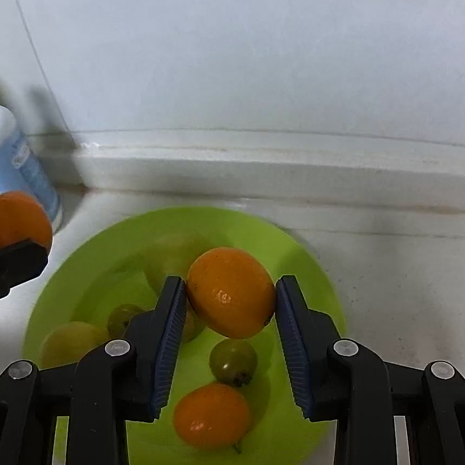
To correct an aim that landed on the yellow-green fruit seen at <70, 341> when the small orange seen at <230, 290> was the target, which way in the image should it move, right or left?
right
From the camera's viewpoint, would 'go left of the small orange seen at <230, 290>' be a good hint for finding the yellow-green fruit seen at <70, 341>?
yes
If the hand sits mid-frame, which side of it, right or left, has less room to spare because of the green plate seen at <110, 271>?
left
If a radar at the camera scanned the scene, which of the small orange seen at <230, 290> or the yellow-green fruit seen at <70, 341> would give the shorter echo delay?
the small orange
